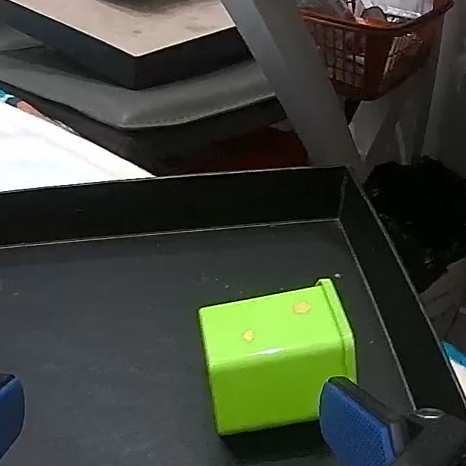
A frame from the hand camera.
Horizontal move in the image needed to bring the tray @ x=79, y=309 to the red basket @ x=374, y=44: right.
The tray @ x=79, y=309 is the target; the vertical direction the black framed board @ x=124, y=29 needs to travel in the image is down.
For the lime green box @ x=276, y=354 to get to the tray @ x=79, y=309, it must be dragged across the image to the left.
